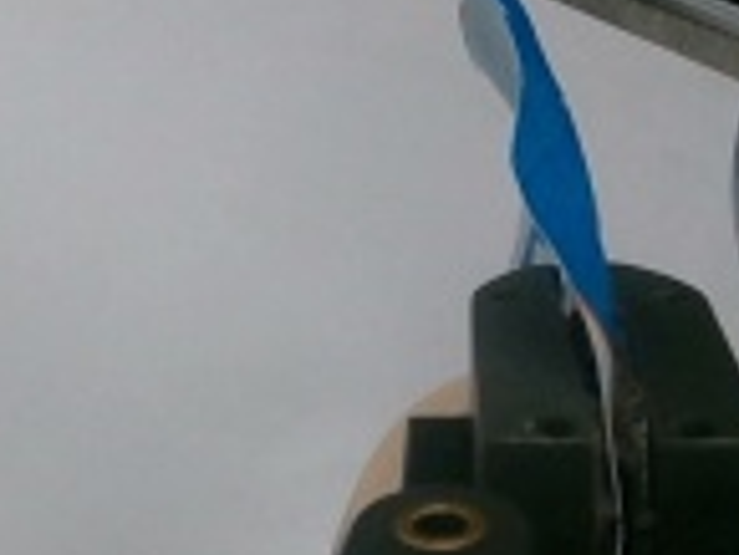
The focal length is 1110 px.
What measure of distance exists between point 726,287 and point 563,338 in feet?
0.794

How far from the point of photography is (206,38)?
35.9 cm

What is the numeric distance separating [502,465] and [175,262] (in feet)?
0.738

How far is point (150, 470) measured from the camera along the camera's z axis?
0.864 ft

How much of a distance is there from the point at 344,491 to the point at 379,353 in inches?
1.67

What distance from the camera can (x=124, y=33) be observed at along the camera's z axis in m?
0.354

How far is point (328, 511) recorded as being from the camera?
0.863 ft

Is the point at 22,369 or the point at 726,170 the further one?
the point at 726,170

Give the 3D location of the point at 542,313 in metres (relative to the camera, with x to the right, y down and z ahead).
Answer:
(0.018, 0.004, 0.112)

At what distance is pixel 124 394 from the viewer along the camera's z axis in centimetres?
27.5

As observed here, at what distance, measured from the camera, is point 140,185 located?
31.7 cm

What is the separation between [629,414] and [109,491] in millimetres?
188

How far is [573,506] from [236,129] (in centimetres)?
26.4

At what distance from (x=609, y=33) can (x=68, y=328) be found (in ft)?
0.714

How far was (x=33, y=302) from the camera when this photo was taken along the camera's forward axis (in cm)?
28.8

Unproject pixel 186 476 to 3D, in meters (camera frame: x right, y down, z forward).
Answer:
(-0.042, 0.047, 0.263)

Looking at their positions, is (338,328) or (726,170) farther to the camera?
(726,170)

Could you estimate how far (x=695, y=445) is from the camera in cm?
8.3

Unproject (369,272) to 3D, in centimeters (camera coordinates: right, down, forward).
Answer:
(0.1, -0.1, 31.1)

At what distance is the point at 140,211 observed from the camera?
12.28 inches
